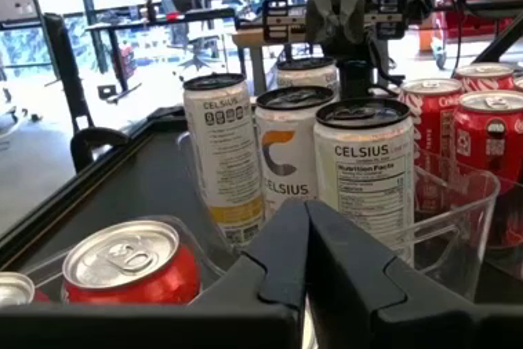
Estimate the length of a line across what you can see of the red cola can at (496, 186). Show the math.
Physical size ≈ 13.3 cm
Edges: (496, 91), (496, 248)
Size in pixels = 248 − 91 = 157 px
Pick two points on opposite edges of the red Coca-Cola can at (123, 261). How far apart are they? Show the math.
Physical size ≈ 6.8 cm
Edges: (65, 261), (195, 261)
Size in pixels = 195 − 65 = 130 px
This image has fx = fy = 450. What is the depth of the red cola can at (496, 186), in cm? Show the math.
Depth = focal length × physical size / size in pixels = 450 × 13.3 / 157 = 38.1 cm
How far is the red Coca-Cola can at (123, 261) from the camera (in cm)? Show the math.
Depth = focal length × physical size / size in pixels = 450 × 6.8 / 130 = 23.5 cm
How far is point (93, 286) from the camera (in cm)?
22.1
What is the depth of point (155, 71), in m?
4.143
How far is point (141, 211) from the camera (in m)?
0.537
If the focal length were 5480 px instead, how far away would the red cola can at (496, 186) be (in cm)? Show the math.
Depth = focal length × physical size / size in pixels = 5480 × 13.3 / 157 = 464.2 cm
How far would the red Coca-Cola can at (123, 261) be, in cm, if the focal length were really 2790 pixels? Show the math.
Depth = focal length × physical size / size in pixels = 2790 × 6.8 / 130 = 145.9 cm
